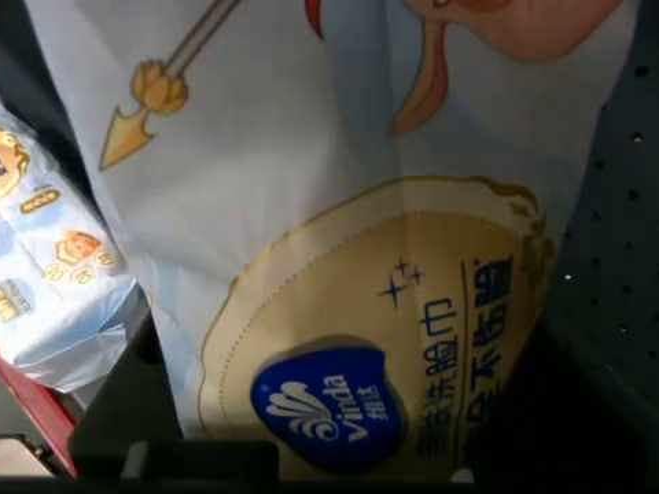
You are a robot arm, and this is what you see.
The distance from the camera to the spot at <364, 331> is 0.063 m.
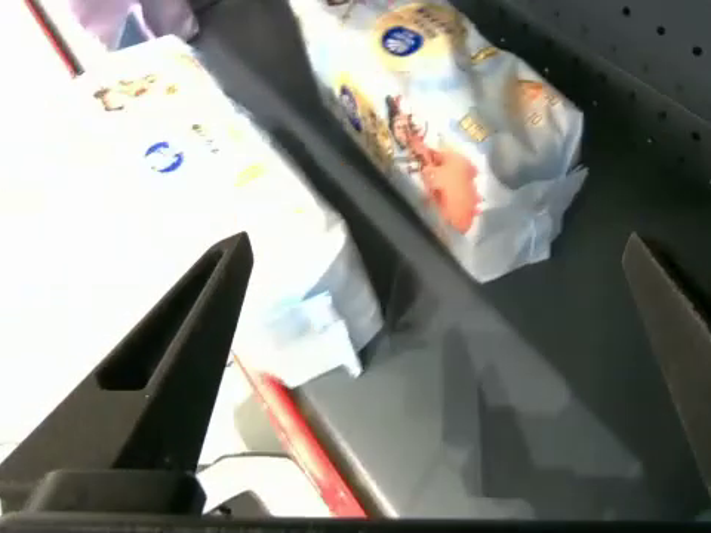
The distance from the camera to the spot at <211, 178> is 0.249 m.
